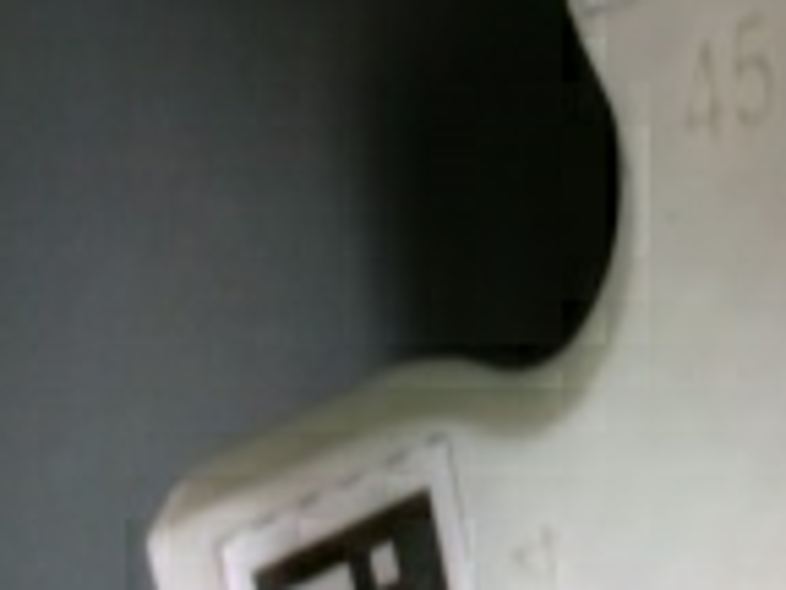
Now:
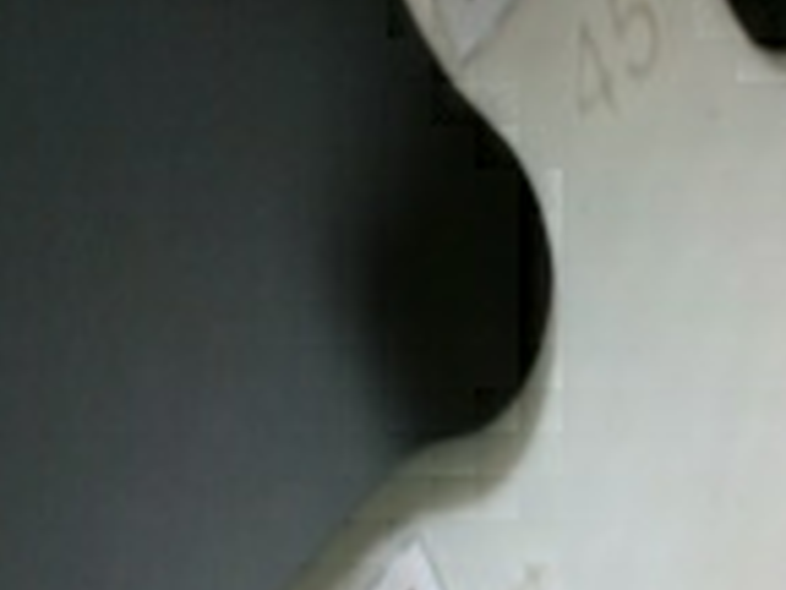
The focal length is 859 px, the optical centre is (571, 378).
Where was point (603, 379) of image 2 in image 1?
[653, 388]
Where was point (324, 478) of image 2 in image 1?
[316, 331]
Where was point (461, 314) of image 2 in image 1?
[484, 251]
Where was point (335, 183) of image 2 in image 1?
[388, 50]
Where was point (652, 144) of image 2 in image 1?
[744, 195]
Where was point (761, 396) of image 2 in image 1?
out of view
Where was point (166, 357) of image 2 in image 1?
[179, 118]
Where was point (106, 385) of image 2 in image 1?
[110, 109]
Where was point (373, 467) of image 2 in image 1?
[367, 349]
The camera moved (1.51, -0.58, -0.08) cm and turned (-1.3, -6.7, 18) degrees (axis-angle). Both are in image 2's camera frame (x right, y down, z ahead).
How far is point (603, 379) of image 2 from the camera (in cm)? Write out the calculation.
In image 1: (653, 388)
Lens distortion: small
With the camera's turn undone = (653, 388) rotated by (1.3, 6.7, -18) degrees = (750, 327)
Shift in x = 750 - 603 = 147 px
Pixels from centre = 750 - 571 = 179 px
Depth = (focal length * move right - pixels from centre * move ahead) / shift = (859 * 1.51 - 179 * (-0.08)) / 147 = (1297.09 - (-14.32)) / 147 = 1311.41 / 147 = 8.9 cm
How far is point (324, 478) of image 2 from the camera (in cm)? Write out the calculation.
In image 1: (316, 331)
Lens distortion: small, but non-square pixels can throw off triangulation
Depth by eye ~ 13.2 cm
